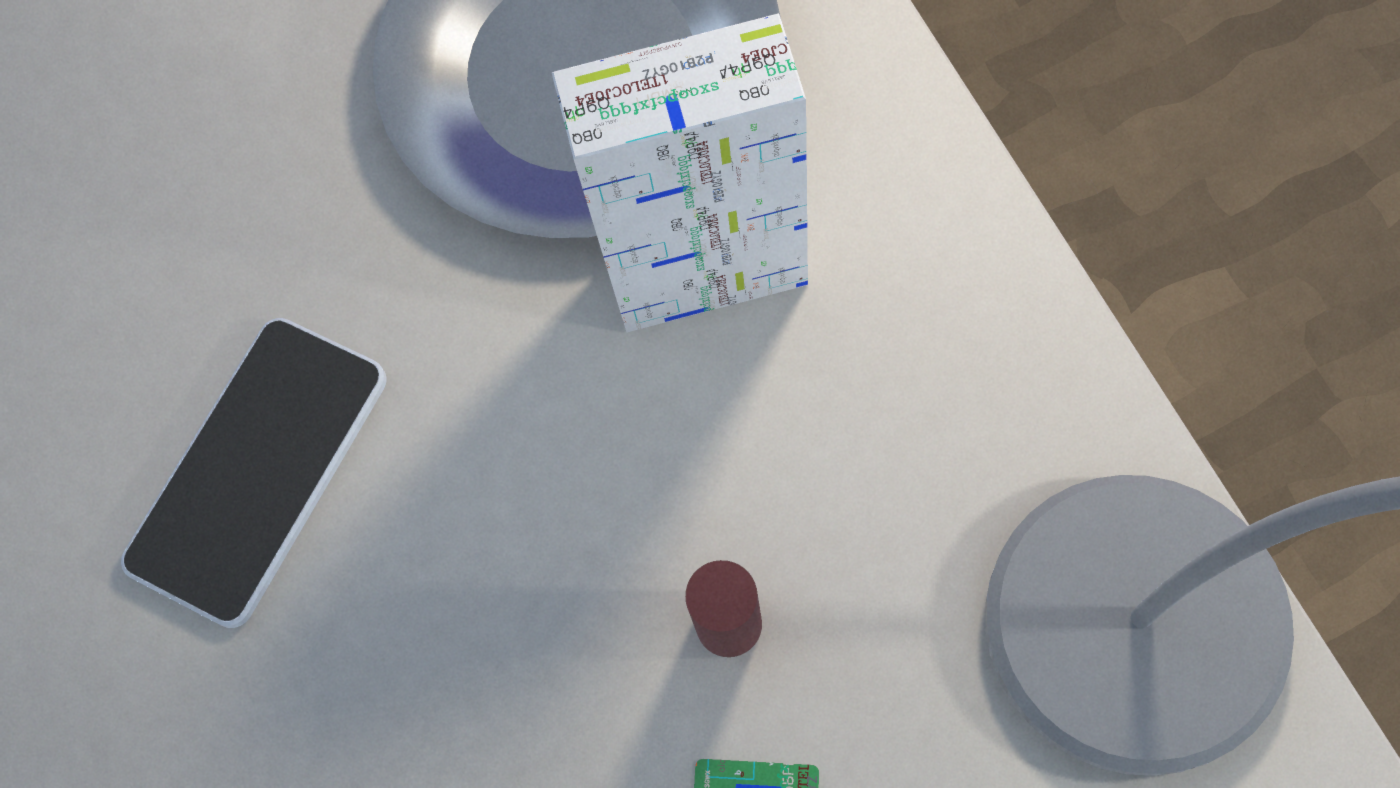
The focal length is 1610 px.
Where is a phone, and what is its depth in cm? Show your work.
Position in the image: (254, 472)
Edge pixels: (177, 601), (330, 340)
Apparent size = √((330 - 177)² + (601 - 340)²) = 303 px
Actual size ≈ 14.0 cm
Depth = focal length × actual size / apparent size = 1610 × 14.0 / 303 = 74.4 cm
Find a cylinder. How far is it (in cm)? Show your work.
Position in the image: (724, 608)
Edge pixels: (690, 614), (758, 603)
Apparent size = √((758 - 690)² + (614 - 603)²) = 69 px
Actual size ≈ 2.8 cm
Depth = focal length × actual size / apparent size = 1610 × 2.8 / 69 = 65.3 cm
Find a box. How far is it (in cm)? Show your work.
Position in the image: (693, 169)
Edge pixels: (587, 202), (806, 145)
Apparent size = √((806 - 587)² + (202 - 145)²) = 226 px
Actual size ≈ 9.0 cm
Depth = focal length × actual size / apparent size = 1610 × 9.0 / 226 = 64.1 cm
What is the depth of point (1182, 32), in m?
1.656
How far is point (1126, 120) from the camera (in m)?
1.628
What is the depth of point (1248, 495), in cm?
149.5
